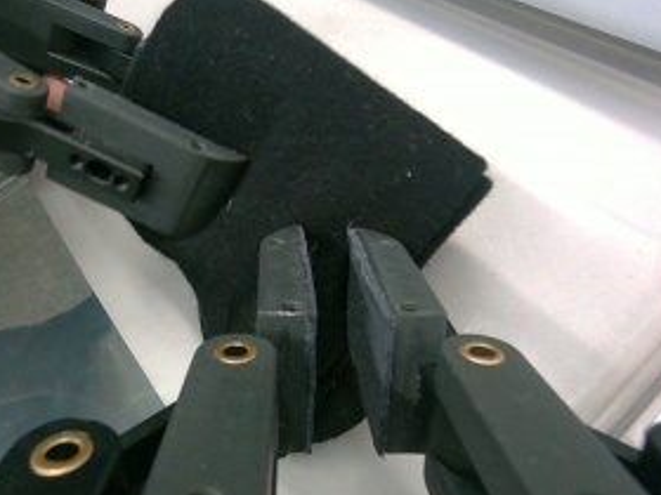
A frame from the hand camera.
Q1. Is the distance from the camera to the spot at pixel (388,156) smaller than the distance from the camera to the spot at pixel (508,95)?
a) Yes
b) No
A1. a) Yes

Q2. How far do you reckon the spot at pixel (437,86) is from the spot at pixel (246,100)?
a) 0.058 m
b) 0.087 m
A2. b) 0.087 m

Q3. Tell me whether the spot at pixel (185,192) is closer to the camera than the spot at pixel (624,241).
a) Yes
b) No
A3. a) Yes

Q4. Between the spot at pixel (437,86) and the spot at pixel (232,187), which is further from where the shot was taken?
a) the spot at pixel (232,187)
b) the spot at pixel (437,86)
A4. b) the spot at pixel (437,86)

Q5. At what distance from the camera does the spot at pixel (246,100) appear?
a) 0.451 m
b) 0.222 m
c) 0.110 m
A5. c) 0.110 m

